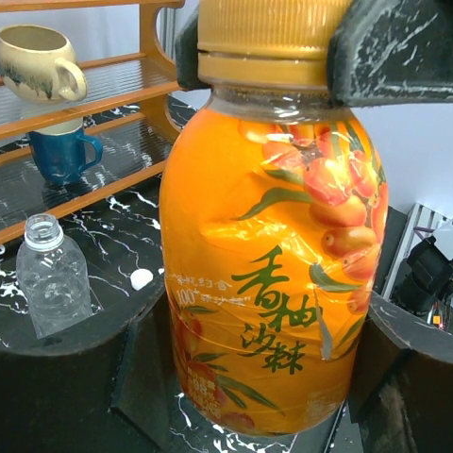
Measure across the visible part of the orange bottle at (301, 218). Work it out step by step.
Actual span ≈ 5.6 cm
Opposite edges: (160, 218), (385, 218)
Span in pixels = 385 - 160 = 225 px
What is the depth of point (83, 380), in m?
0.064
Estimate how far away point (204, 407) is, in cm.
11.0
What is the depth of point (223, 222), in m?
0.081
